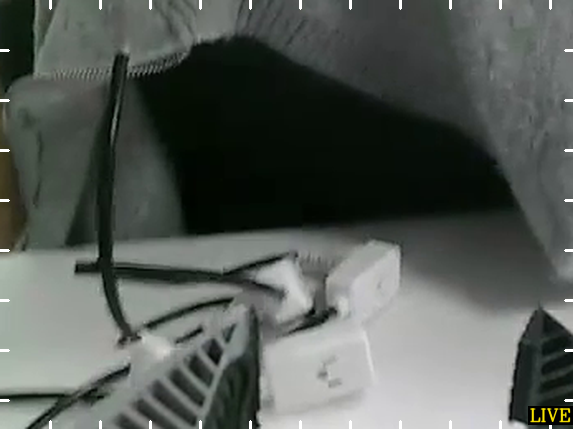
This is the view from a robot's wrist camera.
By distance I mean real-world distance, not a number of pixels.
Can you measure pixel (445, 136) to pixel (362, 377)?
about 20.1 cm
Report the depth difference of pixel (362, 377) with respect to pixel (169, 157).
about -18.4 cm
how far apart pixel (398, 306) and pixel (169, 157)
about 20.7 cm
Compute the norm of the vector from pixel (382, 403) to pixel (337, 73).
about 20.0 cm
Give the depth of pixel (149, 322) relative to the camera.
about 41.4 cm
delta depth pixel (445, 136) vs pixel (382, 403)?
about 13.9 cm
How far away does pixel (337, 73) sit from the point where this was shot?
about 44.7 cm
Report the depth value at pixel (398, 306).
about 41.3 cm
